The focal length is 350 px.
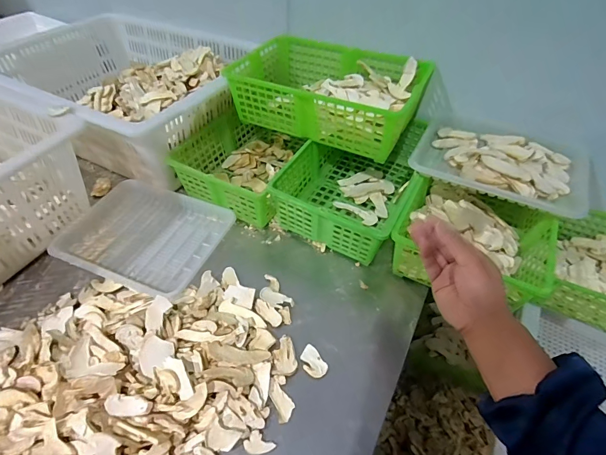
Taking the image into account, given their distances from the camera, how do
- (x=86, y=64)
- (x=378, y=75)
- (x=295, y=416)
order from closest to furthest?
(x=295, y=416) → (x=378, y=75) → (x=86, y=64)

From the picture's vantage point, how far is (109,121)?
0.57m

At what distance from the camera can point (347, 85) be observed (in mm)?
689

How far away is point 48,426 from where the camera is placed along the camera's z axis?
394mm

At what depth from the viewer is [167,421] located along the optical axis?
1.345 ft

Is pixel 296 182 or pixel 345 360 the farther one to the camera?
pixel 296 182

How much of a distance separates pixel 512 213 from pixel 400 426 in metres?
0.62

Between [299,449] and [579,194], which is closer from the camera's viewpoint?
[299,449]

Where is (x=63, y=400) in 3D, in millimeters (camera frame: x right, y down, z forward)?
(-290, 208, 419)

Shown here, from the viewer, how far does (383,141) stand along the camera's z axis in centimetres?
58.1

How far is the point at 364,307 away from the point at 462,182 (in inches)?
10.11

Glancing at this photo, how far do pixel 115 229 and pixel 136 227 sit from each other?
1.55 inches

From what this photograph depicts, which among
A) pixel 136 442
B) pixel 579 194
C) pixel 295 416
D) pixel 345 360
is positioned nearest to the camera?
pixel 136 442

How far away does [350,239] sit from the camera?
0.56m

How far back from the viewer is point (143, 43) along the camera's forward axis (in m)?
0.95

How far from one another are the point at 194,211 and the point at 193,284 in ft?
0.56

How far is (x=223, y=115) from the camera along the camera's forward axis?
29.08 inches

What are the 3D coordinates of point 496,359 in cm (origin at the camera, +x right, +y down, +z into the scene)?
(20.0, 13.6, 35.9)

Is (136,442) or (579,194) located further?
(579,194)

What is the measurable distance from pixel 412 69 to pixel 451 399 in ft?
2.91

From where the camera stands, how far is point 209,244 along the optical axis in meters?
0.62

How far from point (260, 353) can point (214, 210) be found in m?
0.30

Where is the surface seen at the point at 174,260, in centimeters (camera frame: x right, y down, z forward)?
(-22.5, 5.8, 60.5)
